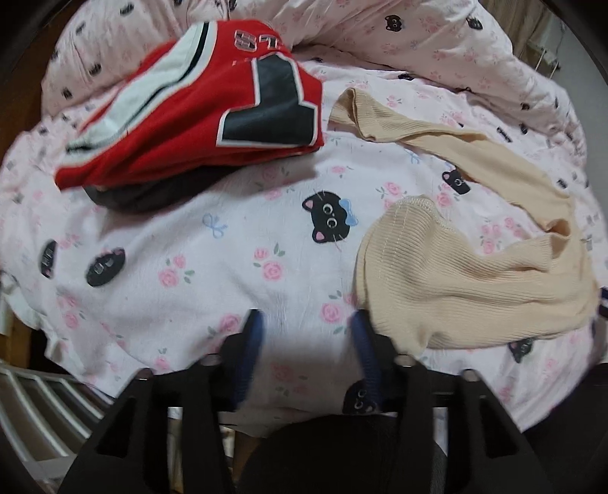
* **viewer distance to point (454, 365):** 10.2 cm
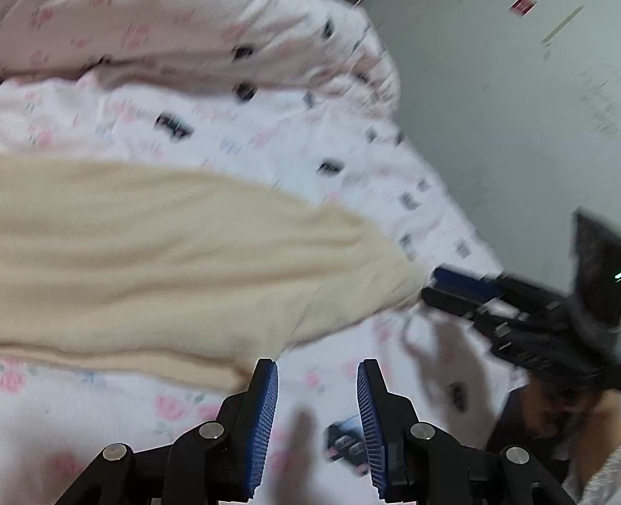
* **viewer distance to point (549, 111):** 100.2 cm
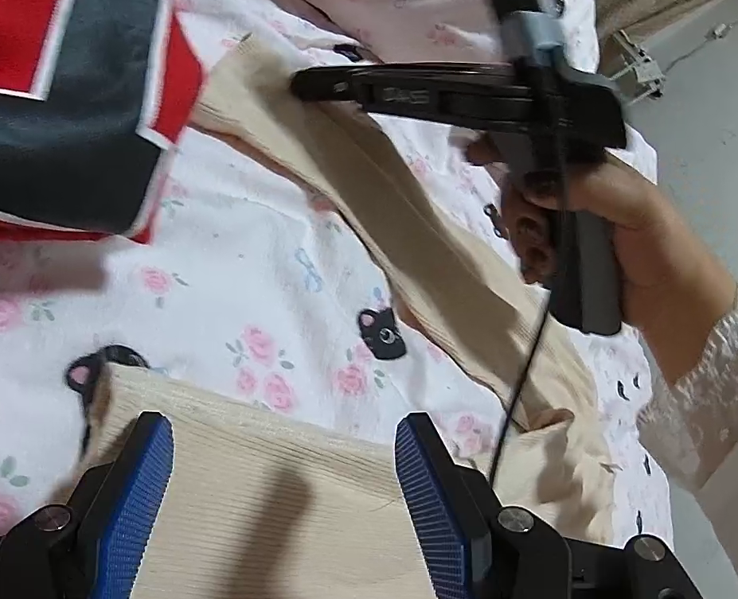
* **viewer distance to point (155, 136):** 9.9 cm
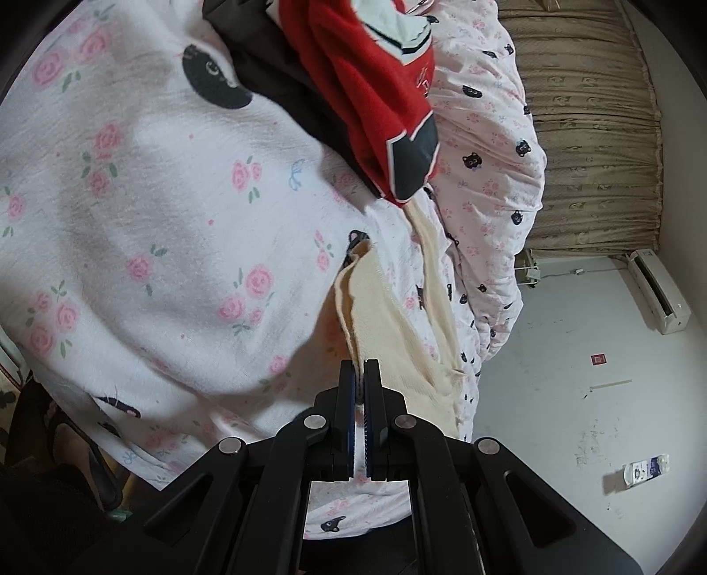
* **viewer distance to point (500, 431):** 134.3 cm
